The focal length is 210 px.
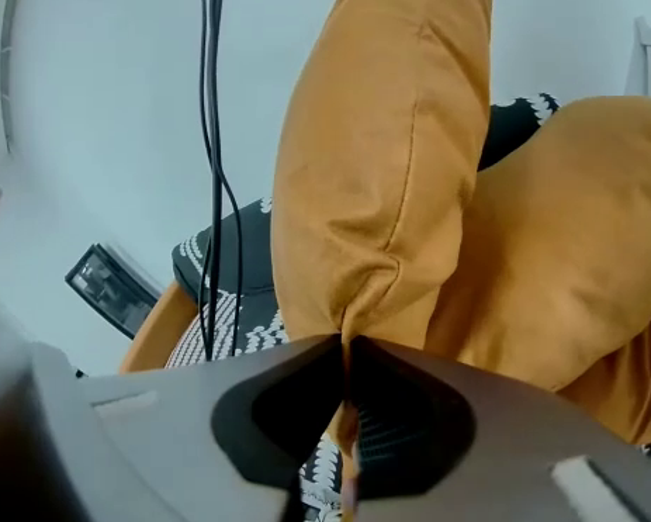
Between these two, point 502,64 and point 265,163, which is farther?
point 265,163

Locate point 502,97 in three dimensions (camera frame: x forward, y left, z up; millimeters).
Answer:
(294, -390, 359)

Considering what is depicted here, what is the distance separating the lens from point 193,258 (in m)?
0.930

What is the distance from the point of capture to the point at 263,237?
67.7 cm

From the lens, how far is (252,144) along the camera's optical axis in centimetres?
54.1

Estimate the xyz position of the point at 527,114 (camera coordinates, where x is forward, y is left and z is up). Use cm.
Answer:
(26.2, -41.8, 29.8)

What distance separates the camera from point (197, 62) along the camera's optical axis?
38.2 centimetres

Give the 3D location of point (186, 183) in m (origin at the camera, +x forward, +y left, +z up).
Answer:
(0.699, 0.525, 0.272)

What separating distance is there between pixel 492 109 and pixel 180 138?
34.64 inches

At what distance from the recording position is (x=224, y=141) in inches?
21.62

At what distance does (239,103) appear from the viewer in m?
0.457

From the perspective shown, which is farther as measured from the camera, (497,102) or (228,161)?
(228,161)

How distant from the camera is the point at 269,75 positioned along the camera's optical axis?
0.394m

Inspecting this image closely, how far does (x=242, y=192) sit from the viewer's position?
67.6 centimetres

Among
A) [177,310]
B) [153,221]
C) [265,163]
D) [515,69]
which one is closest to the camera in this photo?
[515,69]

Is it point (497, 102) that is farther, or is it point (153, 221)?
point (153, 221)

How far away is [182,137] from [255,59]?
0.359 metres

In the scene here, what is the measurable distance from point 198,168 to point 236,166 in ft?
0.525

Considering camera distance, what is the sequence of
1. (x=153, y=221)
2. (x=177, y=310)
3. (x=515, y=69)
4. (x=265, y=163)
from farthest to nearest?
1. (x=177, y=310)
2. (x=153, y=221)
3. (x=265, y=163)
4. (x=515, y=69)

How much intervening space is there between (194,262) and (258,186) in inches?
21.69

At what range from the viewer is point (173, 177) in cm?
69.3

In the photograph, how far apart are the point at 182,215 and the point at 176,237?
197 millimetres

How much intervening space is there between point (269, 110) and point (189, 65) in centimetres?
27.7
